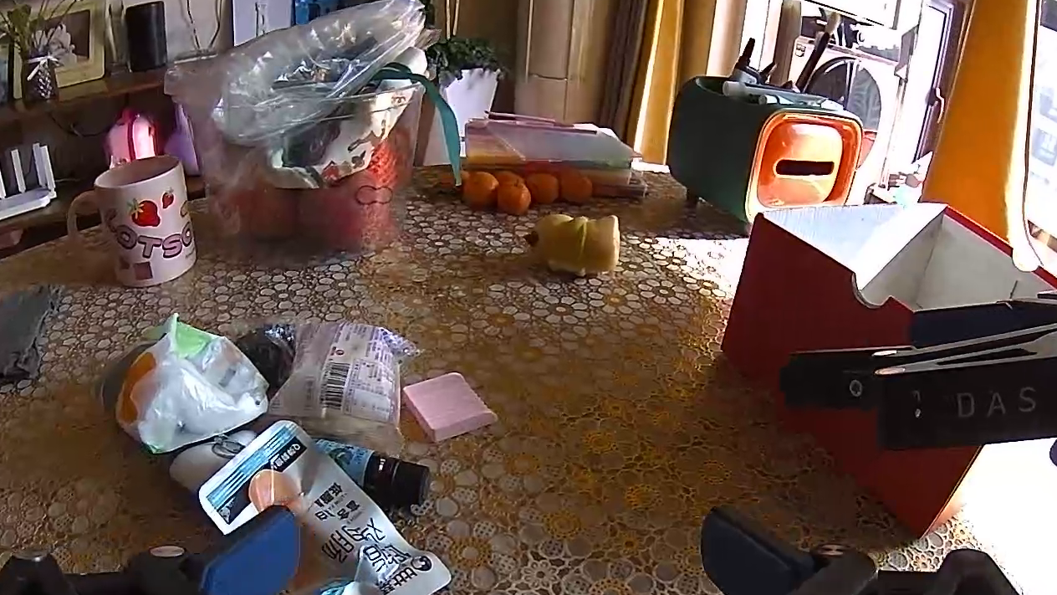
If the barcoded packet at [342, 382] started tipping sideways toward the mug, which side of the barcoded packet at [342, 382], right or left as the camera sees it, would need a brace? left
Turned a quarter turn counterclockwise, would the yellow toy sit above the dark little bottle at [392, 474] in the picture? yes
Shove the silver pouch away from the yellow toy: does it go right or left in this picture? left
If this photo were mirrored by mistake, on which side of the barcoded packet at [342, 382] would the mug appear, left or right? right
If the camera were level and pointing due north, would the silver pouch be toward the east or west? west
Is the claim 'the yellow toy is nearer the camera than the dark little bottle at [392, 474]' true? no
